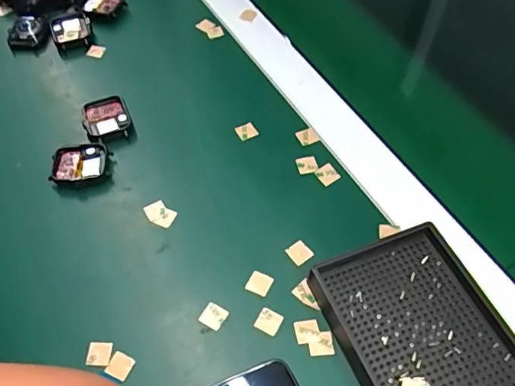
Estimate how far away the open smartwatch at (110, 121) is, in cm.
41.3
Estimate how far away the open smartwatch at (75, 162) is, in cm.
38.7
